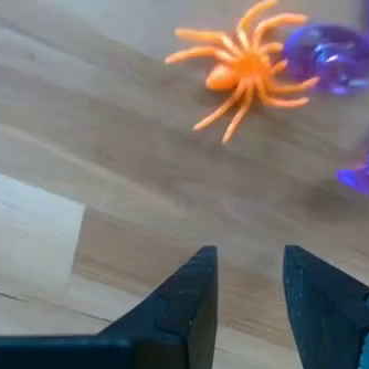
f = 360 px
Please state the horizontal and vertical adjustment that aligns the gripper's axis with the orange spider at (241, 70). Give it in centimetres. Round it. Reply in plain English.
For the TCP to aim directly at the orange spider at (241, 70), the required in-plane correction is 1 centimeter left and 5 centimeters up.

